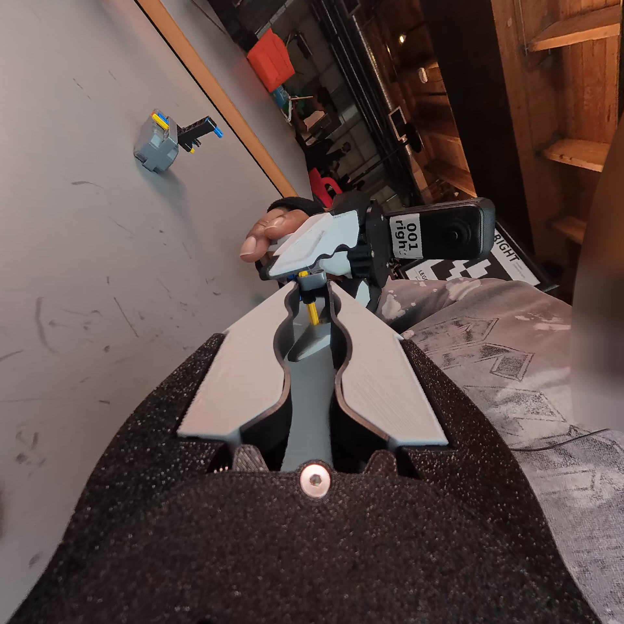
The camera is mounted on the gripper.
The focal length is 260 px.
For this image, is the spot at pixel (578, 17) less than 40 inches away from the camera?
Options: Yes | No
No
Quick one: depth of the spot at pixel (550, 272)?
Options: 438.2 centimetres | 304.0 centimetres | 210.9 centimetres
438.2 centimetres
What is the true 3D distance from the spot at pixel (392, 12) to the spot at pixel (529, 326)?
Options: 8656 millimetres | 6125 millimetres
6125 millimetres
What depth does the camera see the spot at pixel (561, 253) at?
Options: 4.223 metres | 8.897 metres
4.223 metres
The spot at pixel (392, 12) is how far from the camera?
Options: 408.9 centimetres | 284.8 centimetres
408.9 centimetres
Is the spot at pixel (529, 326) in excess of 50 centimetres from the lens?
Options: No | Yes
No
